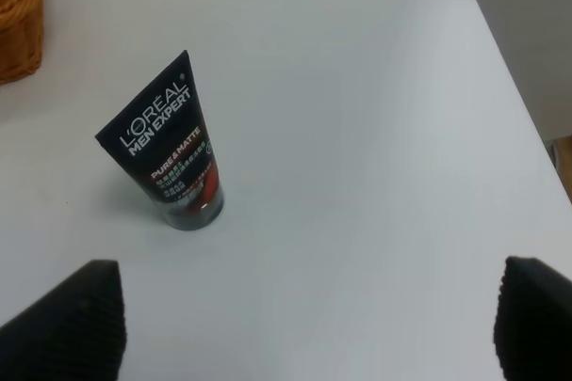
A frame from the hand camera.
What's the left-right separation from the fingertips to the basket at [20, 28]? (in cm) 22.3 centimeters to the left
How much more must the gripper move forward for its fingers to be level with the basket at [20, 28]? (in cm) 38.6 centimeters
